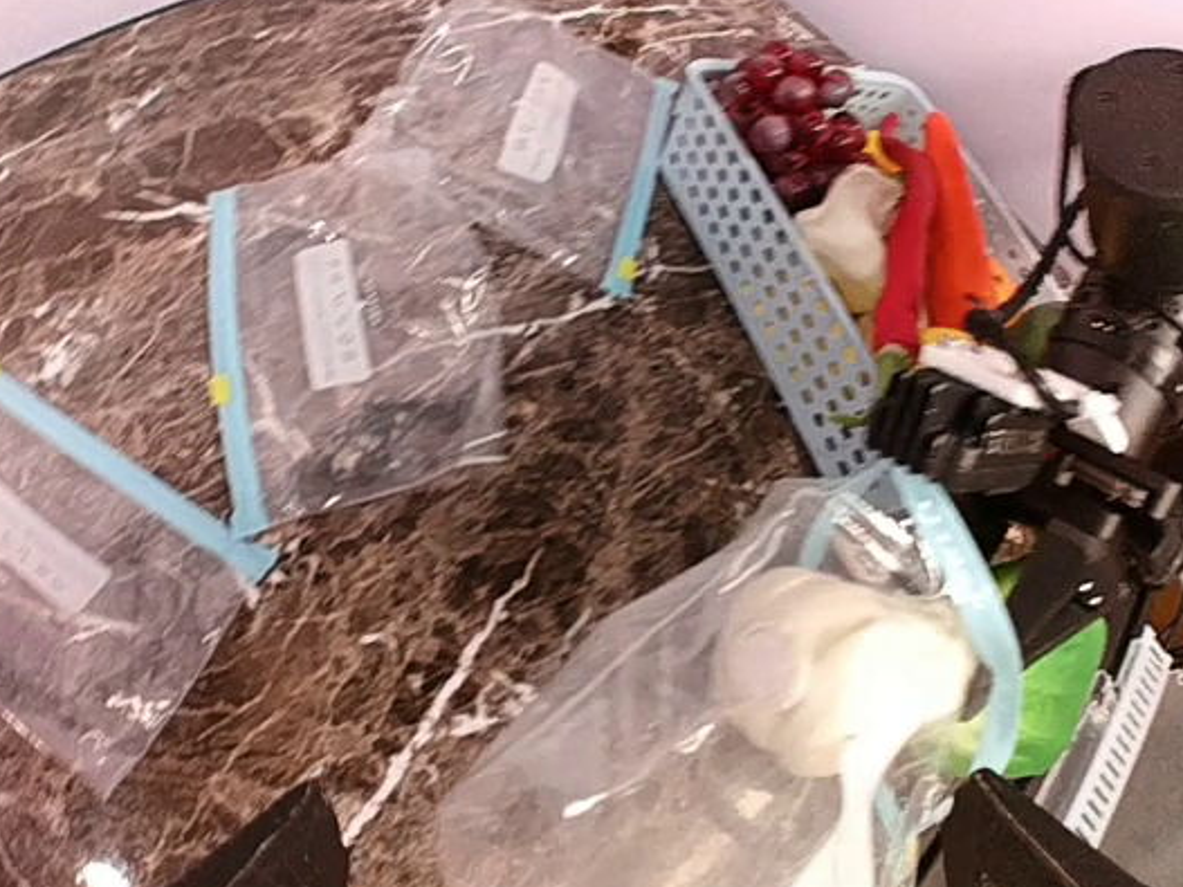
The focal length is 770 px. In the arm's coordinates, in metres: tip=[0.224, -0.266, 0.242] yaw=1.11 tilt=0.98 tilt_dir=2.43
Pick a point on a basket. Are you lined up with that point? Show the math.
Basket: at (806, 337)
Going straight down, the gripper lands at: (446, 817)
Gap right in the image ≈ 0.162 m
Gap up in the image ≈ 0.238 m
Image right, in the arm's axes = (cos(yaw), sin(yaw)) = (cos(1.11), sin(1.11)) = (0.445, 0.896)
Image up, in the arm's axes = (-sin(yaw), cos(yaw)) = (-0.896, 0.445)
Move = gap right × image right + gap up × image up = 0.162 × (0.445, 0.896) + 0.238 × (-0.896, 0.445) = (-0.141, 0.251) m
Goal = tip + move = (0.224, -0.266) + (-0.141, 0.251) = (0.083, -0.015) m
Distance to move = √((-0.141)² + 0.251²) = 0.288 m
Lined up (within 0.02 m)? 0.288 ≥ 0.02, so no
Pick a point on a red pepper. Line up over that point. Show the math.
Red pepper: at (901, 306)
Going straight down, the gripper lands at: (446, 817)
Gap right in the image ≈ 0.186 m
Gap up in the image ≈ 0.228 m
Image right, in the arm's axes = (cos(yaw), sin(yaw)) = (cos(1.11), sin(1.11)) = (0.445, 0.896)
Image up, in the arm's axes = (-sin(yaw), cos(yaw)) = (-0.896, 0.445)
Move = gap right × image right + gap up × image up = 0.186 × (0.445, 0.896) + 0.228 × (-0.896, 0.445) = (-0.122, 0.268) m
Goal = tip + move = (0.224, -0.266) + (-0.122, 0.268) = (0.102, 0.002) m
Distance to move = √((-0.122)² + 0.268²) = 0.294 m
Lined up to begin with (within 0.02 m)? 0.294 ≥ 0.02, so no
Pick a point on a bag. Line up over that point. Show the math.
Bag: at (88, 591)
Going straight down, the gripper lands at: (446, 817)
Gap right in the image ≈ -0.163 m
Gap up in the image ≈ 0.071 m
Image right, in the arm's axes = (cos(yaw), sin(yaw)) = (cos(1.11), sin(1.11)) = (0.445, 0.896)
Image up, in the arm's axes = (-sin(yaw), cos(yaw)) = (-0.896, 0.445)
Move = gap right × image right + gap up × image up = -0.163 × (0.445, 0.896) + 0.071 × (-0.896, 0.445) = (-0.136, -0.114) m
Goal = tip + move = (0.224, -0.266) + (-0.136, -0.114) = (0.088, -0.380) m
Distance to move = √((-0.136)² + (-0.114)²) = 0.177 m
Lined up to begin with (within 0.02 m)? 0.177 ≥ 0.02, so no
